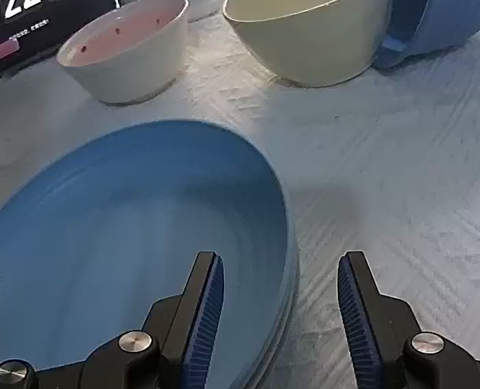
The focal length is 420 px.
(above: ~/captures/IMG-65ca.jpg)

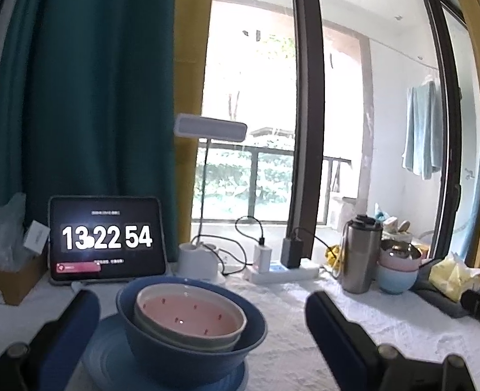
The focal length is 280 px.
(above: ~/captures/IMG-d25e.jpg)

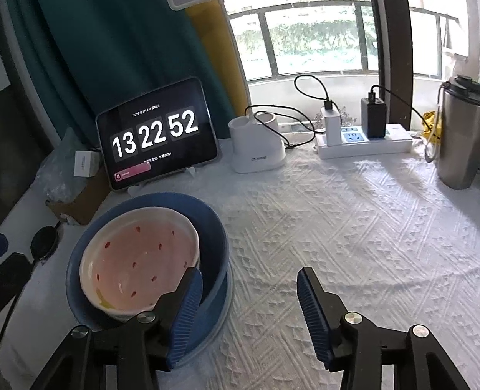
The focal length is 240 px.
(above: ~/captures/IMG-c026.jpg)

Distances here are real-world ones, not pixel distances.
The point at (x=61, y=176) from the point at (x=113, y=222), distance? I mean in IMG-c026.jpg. around 10.7 in
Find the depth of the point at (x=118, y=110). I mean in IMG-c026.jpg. around 16.9 in
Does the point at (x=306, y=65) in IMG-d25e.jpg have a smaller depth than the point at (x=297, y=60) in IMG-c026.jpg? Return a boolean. true
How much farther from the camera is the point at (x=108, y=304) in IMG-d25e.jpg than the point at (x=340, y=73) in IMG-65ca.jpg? 5.5 in
